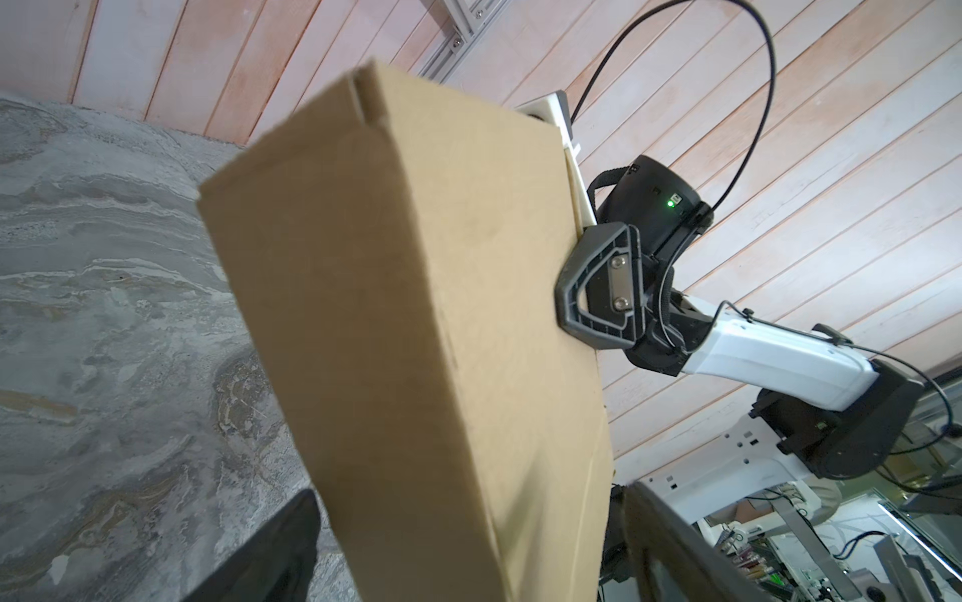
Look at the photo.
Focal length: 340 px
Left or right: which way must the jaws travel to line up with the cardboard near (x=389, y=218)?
left
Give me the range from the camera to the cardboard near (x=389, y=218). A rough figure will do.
roughly 5 cm
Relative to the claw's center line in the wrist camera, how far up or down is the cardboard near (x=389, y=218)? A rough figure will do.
up 8 cm
